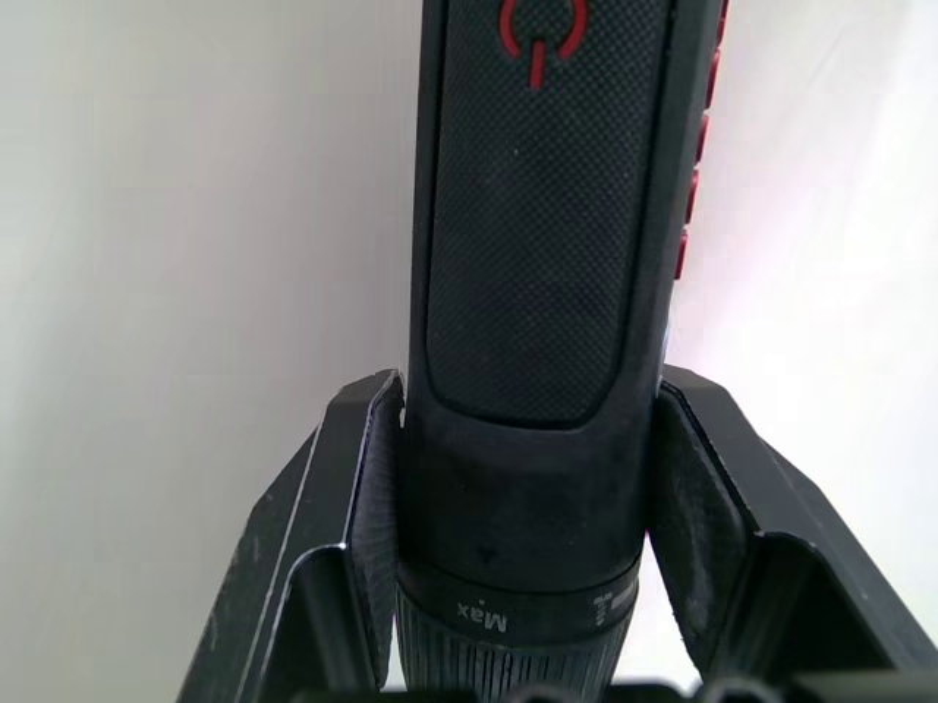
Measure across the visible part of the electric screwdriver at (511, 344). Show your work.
True size ≈ 3.2 cm
Opposite edges: (411, 339), (661, 353)
Apparent size = √((661 − 411)² + (353 − 339)²) = 250 px
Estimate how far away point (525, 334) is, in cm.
6.8
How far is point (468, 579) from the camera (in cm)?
7.6
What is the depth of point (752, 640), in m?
0.062
